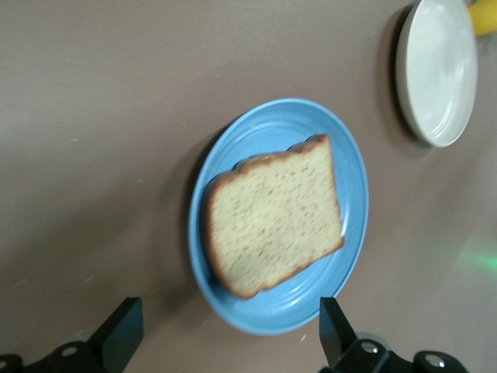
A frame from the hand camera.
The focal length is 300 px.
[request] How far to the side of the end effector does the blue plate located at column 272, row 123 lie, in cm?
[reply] 2.8 right
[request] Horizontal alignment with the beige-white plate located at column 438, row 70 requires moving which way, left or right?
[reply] right
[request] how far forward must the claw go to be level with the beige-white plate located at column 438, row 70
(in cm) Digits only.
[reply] 27.6
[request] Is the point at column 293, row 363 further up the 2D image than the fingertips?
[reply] no
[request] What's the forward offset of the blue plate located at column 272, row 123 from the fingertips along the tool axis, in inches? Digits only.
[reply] 3.9
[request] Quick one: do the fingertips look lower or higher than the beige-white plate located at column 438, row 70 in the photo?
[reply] lower
